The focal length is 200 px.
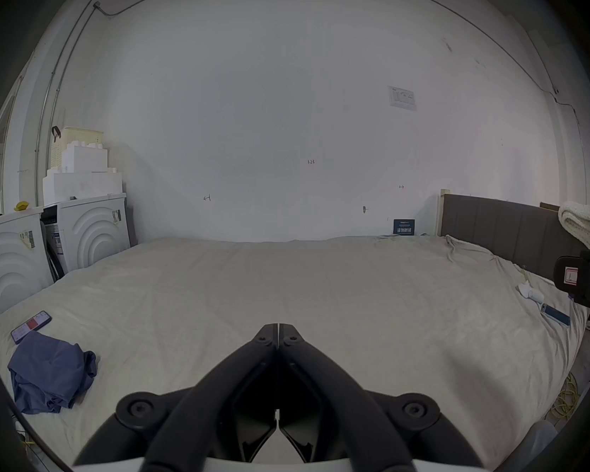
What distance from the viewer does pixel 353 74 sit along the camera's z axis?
39.41 inches

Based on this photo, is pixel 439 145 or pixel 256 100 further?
pixel 439 145

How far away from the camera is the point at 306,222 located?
1.205 meters

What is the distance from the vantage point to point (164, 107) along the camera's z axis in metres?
0.978

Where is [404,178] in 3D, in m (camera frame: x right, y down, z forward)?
(0.728, -0.377, 1.175)

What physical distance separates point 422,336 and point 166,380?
0.501 m

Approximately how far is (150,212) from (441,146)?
7.016 feet

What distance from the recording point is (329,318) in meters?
0.433

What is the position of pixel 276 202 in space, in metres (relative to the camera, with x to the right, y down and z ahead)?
(-0.111, -0.196, 1.172)

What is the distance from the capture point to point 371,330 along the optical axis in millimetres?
385

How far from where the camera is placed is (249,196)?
115.6cm

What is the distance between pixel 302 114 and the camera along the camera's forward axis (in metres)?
1.062

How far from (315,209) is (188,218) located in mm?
810

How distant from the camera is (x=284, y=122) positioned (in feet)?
3.502

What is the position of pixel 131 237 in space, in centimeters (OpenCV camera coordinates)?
(-121.5, 0.8, 116.8)

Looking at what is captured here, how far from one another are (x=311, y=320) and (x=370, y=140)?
1128mm

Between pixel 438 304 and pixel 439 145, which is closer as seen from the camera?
pixel 438 304

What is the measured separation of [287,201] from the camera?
117.4 centimetres

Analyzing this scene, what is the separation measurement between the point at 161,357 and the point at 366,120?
1.433 m

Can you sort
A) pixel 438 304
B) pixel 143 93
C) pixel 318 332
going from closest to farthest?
pixel 318 332 → pixel 438 304 → pixel 143 93

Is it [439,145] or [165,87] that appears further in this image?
[439,145]

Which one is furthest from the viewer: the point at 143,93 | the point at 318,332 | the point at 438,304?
the point at 143,93

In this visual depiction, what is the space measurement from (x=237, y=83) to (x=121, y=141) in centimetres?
96.0
